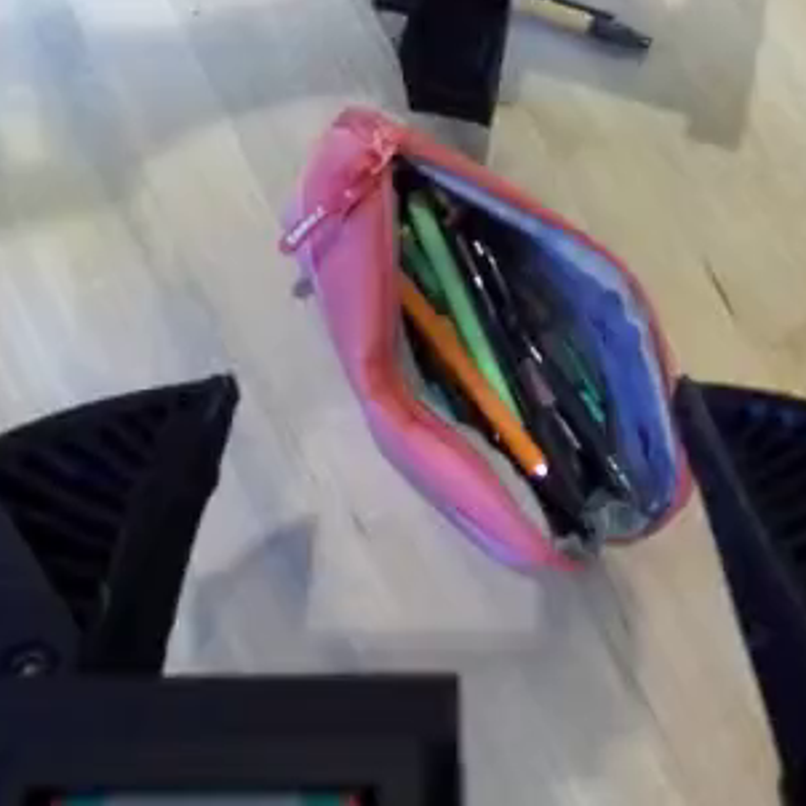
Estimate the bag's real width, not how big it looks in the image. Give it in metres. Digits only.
0.119

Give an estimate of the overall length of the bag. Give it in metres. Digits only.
0.217

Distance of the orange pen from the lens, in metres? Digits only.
0.424

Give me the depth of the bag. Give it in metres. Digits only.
0.397

